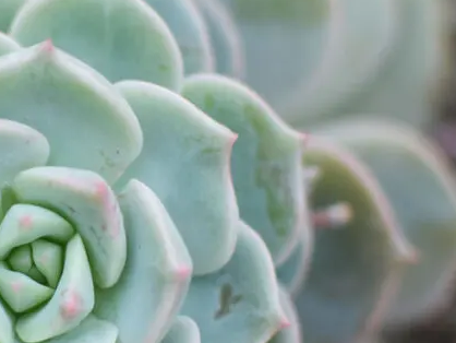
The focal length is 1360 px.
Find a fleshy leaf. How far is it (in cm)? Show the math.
Position in the image: (349, 252)
Edge pixels: (349, 153), (349, 341)
Size in the image = 341 − 153 = 188 px
Real size ≈ 3.6 cm
Depth = focal length × real size ÷ size in the image = 1360 × 3.6 ÷ 188 = 26.0 cm
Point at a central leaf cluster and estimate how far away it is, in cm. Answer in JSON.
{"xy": [34, 255], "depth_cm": 22.3}
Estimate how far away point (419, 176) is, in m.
0.276
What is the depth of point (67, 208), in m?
0.218
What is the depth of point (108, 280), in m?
0.219
